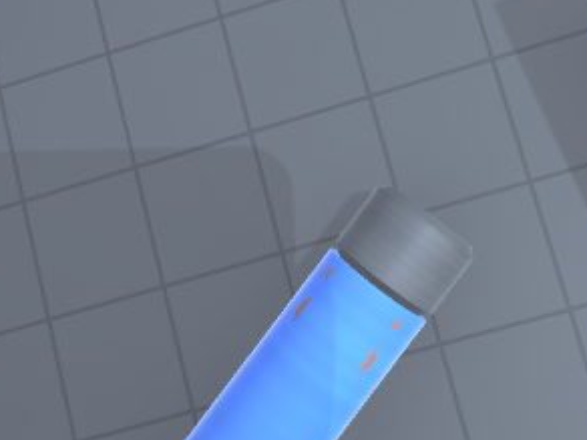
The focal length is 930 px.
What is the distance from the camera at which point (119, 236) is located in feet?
0.415

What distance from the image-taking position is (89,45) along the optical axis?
12.9 cm

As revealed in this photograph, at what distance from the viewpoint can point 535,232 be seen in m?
0.115

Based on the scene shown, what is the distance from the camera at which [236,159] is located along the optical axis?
0.124 m

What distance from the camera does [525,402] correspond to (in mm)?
114

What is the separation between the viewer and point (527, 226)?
0.116 m

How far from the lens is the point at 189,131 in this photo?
4.94 inches
